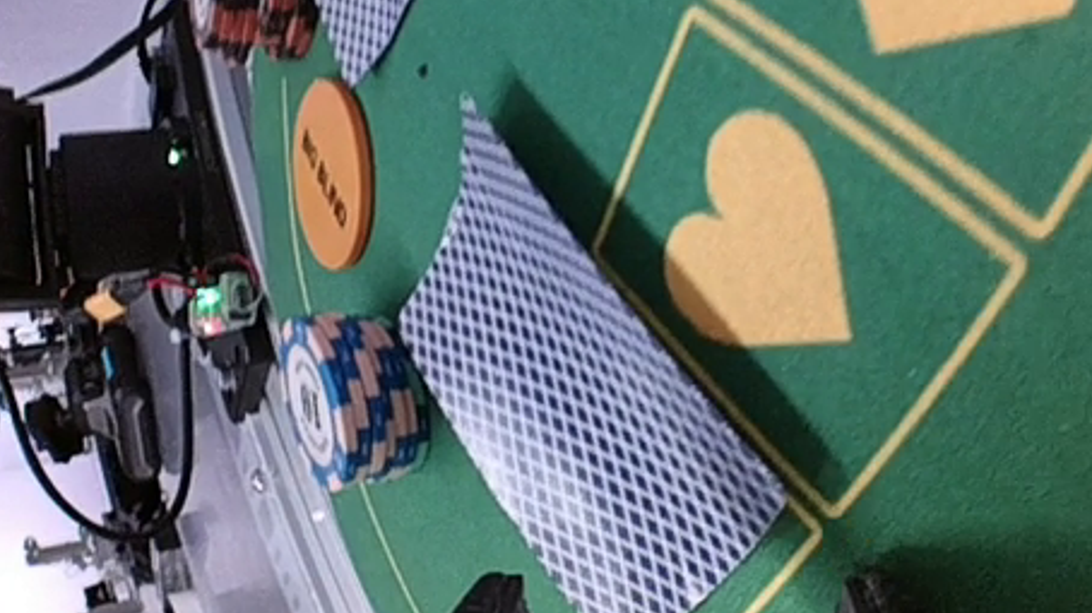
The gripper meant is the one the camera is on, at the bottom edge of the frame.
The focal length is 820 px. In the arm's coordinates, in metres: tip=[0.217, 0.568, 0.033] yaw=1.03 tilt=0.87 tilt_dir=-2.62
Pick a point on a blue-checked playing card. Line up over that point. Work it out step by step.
Blue-checked playing card: pixel (633, 491)
Spot straight below the gripper: (767, 560)
Offset right in the image ≈ -0.022 m
Offset up in the image ≈ 0.006 m
Image right, in the arm's axes = (cos(yaw), sin(yaw)) = (cos(1.03), sin(1.03)) = (0.515, 0.857)
Image up, in the arm's axes = (-sin(yaw), cos(yaw)) = (-0.857, 0.515)
Move = offset right · image right + offset up · image up = -0.022 · (0.515, 0.857) + 0.006 · (-0.857, 0.515) = (-0.016, -0.016) m
New position = tip + move = (0.217, 0.568) + (-0.016, -0.016) = (0.201, 0.552) m
Length of the move = √((-0.016)² + (-0.016)²) = 0.023 m
Lined up before moving (within 0.02 m)? 0.023 ≥ 0.02, so no
